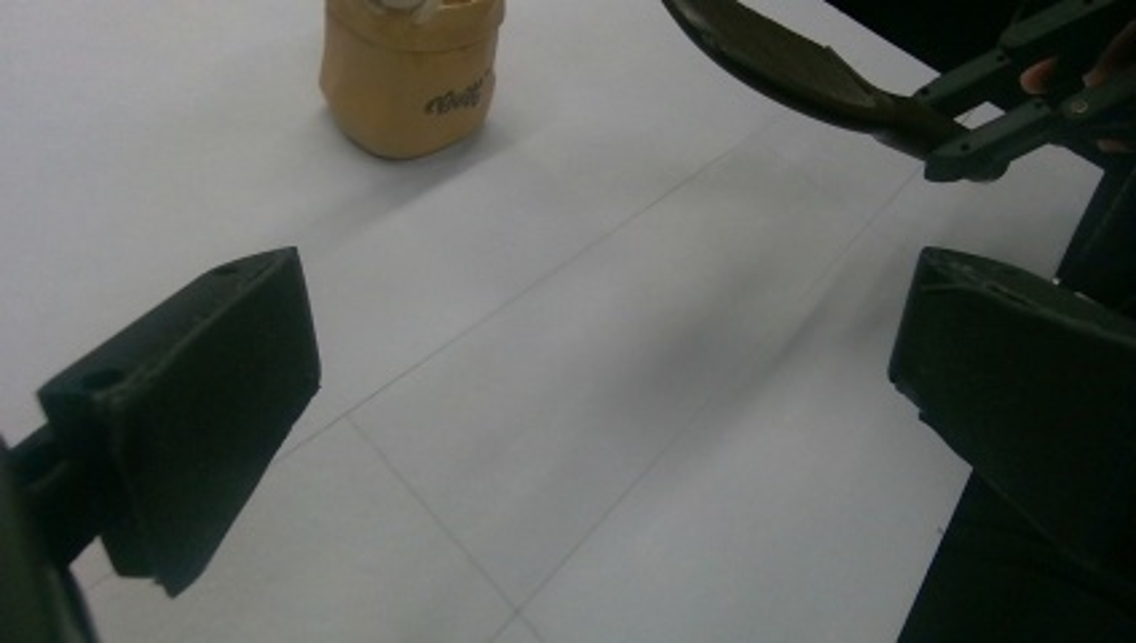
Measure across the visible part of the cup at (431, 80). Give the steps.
Real span ≈ 8.2 cm
Opposite edges: (320, 80), (494, 80)
Span in the image = 494 - 320 = 174 px
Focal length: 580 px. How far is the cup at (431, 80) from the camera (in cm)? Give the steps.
Distance from the camera = focal length · real span / span in the image = 580 · 8.2 / 174 = 27.3 cm
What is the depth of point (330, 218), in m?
0.26
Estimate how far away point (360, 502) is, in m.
0.20
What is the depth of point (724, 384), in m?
0.26
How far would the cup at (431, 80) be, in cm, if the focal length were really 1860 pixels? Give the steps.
Distance from the camera = focal length · real span / span in the image = 1860 · 8.2 / 174 = 87.7 cm
